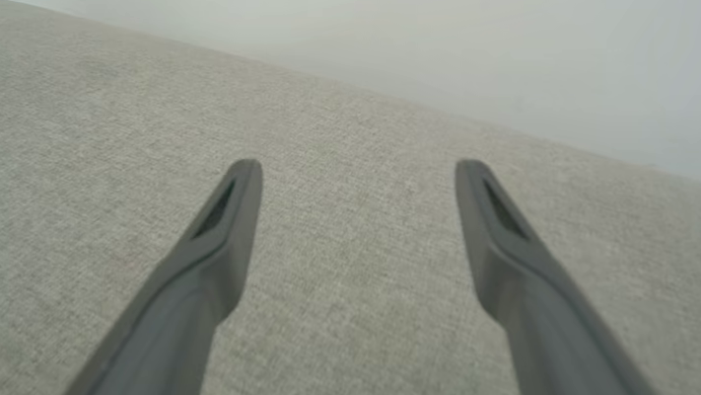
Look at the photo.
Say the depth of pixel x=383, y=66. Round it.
21 in from the camera.
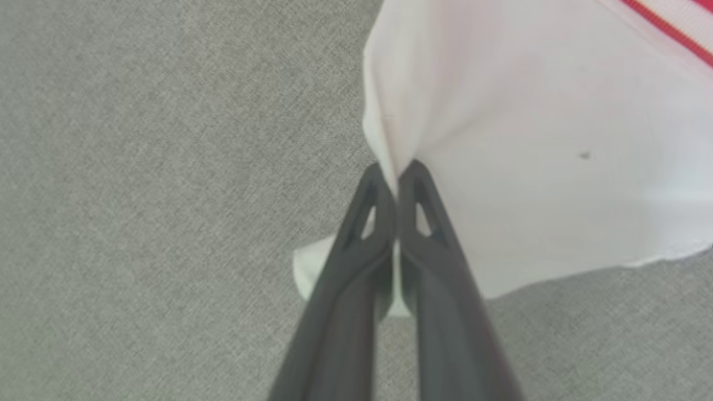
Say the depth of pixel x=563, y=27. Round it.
6 in from the camera.
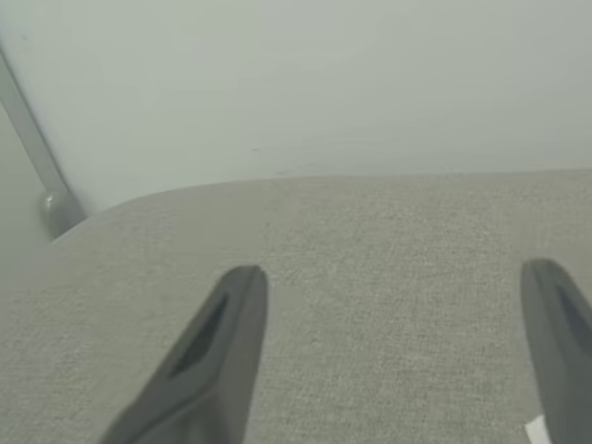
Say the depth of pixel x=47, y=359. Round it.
14 in from the camera.
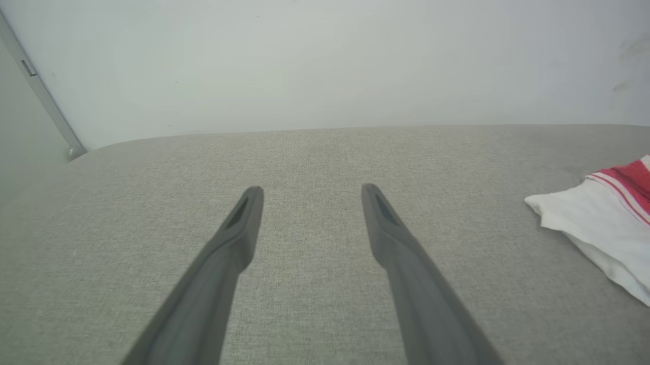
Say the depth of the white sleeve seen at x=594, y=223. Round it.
8 in from the camera.
